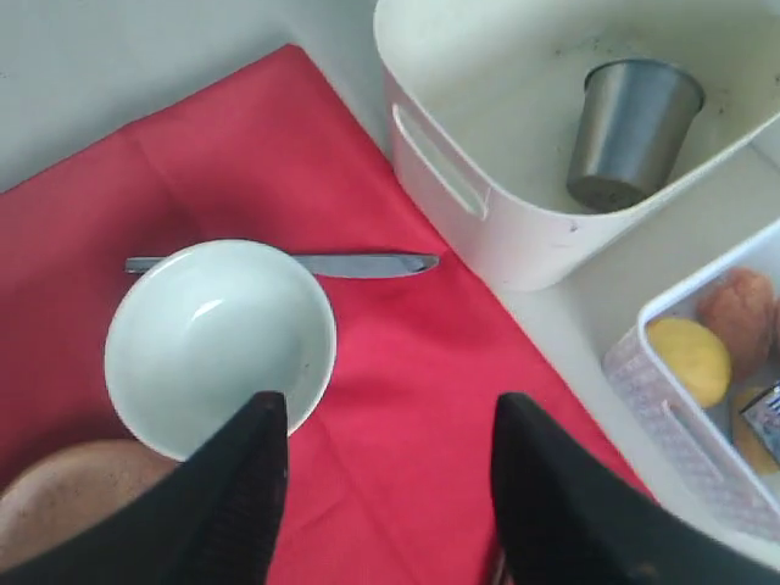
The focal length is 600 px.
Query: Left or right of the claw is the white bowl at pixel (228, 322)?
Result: Left!
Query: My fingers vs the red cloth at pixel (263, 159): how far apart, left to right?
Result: About 9 cm left.
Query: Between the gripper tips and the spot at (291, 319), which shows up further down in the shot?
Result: The gripper tips are further down in the shot.
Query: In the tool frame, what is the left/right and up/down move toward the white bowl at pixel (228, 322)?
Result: Shift 10 cm left and 9 cm down.
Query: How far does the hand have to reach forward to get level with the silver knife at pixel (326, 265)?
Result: About 28 cm.
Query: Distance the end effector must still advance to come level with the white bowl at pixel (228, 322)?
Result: 25 cm along the approach axis.
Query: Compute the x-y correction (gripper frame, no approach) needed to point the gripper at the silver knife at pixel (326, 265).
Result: Go 4 cm left and 6 cm down.
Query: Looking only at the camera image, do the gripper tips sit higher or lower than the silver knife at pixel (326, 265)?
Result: The gripper tips are lower in the camera image.
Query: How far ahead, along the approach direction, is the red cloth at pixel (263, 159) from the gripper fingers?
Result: Looks like 33 cm.
